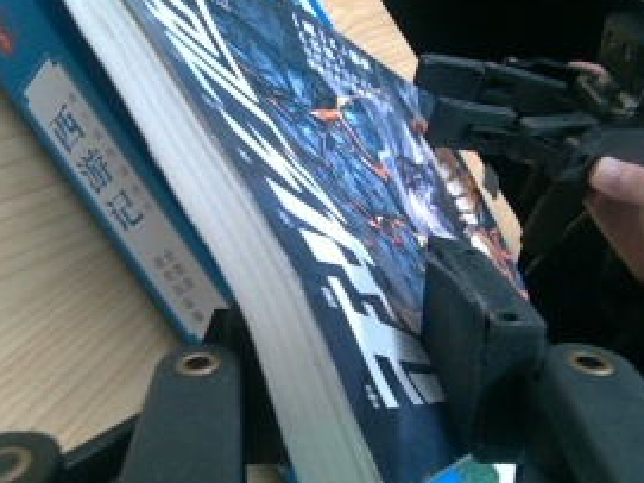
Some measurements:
Query: Find the distance between pixel x=136, y=162 and the camera. (Unit: cm) Use a full sentence.
Result: From the lens, pixel x=136, y=162 is about 13.5 centimetres away.
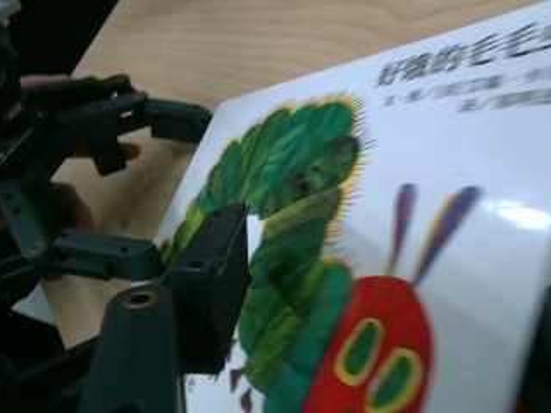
Query: Find the distance between pixel x=539, y=252 and the camera. (Unit: cm) Use a full sentence.
Result: From the lens, pixel x=539, y=252 is about 6.3 centimetres away.
